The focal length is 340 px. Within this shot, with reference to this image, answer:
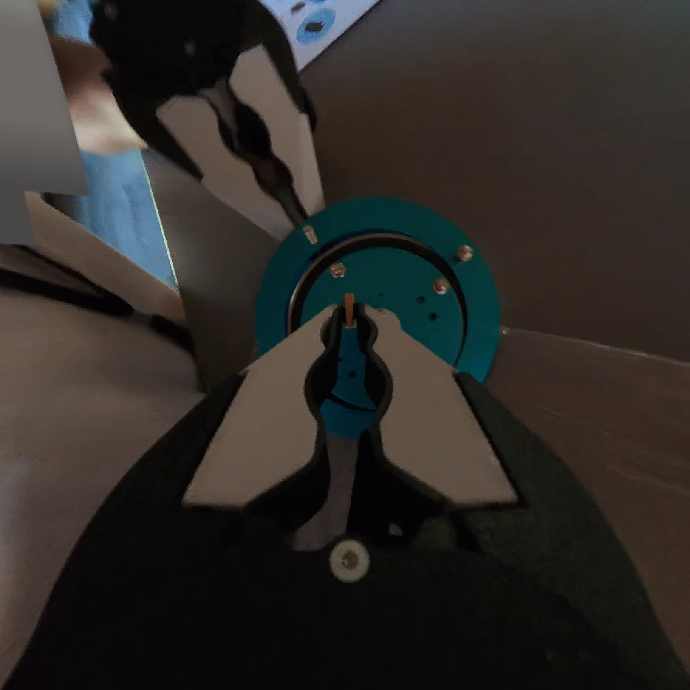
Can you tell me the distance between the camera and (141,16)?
0.551 feet

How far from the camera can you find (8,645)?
0.129 meters

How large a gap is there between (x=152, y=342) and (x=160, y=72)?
0.537ft

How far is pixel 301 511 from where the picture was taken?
73 millimetres

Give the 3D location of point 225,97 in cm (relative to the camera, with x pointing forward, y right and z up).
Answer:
(19.0, -6.5, 13.7)

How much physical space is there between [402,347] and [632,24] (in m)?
0.262

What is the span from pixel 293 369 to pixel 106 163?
8.377ft

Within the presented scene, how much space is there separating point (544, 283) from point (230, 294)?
215 millimetres

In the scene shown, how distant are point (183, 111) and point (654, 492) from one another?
0.902 feet

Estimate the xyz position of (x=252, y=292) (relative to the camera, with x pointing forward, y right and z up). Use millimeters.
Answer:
(260, -69, 40)

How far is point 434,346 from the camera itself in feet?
0.548

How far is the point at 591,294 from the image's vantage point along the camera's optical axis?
168 millimetres

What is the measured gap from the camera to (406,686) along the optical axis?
4.0 cm

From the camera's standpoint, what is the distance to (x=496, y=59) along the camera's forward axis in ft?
0.752

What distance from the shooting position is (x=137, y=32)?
6.61 inches

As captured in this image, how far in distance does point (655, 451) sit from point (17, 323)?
12.36 inches

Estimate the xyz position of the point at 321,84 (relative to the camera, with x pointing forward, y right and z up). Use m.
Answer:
(0.293, -0.019, 0.225)

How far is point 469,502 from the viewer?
63 millimetres
